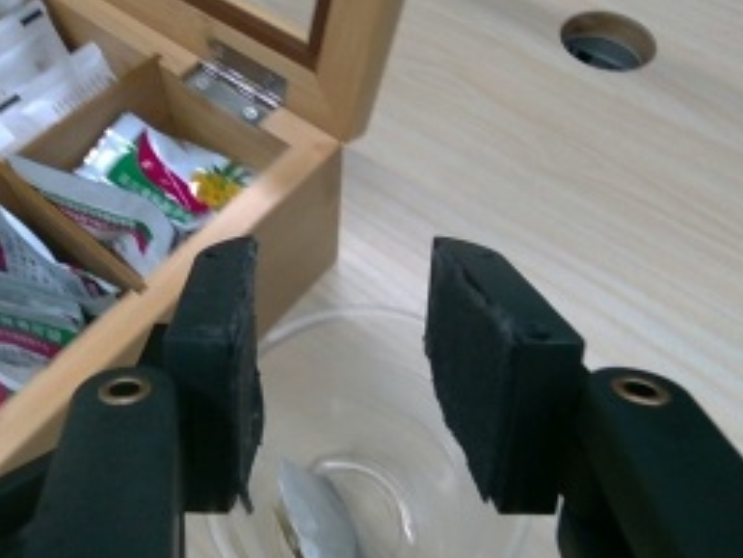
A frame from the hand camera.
Which side should I shove the metal hinge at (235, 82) from, right or left, so it slides out of the frame across the closer side edge? -> right
In the picture, is moving to the metal hinge from the centre a move away from or towards the left edge? -> towards
